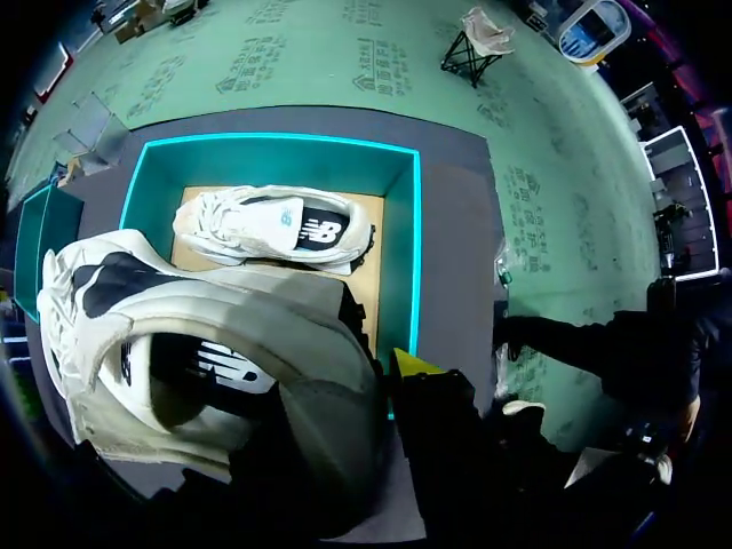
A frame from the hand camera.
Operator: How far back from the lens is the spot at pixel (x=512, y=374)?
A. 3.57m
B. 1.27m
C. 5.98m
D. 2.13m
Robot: B.
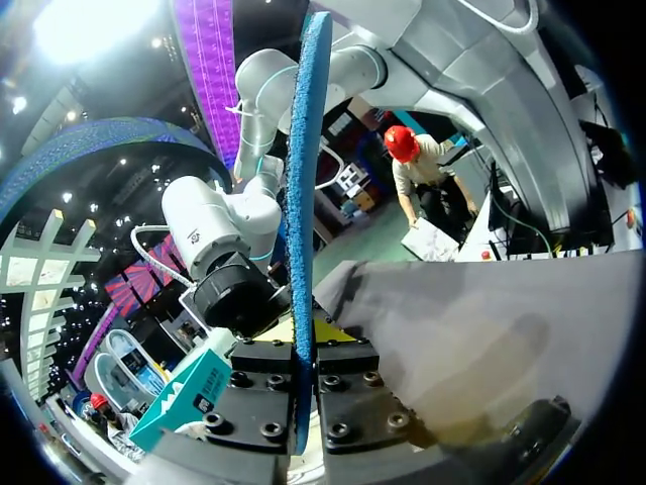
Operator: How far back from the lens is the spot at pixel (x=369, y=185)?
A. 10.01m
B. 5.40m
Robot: B.
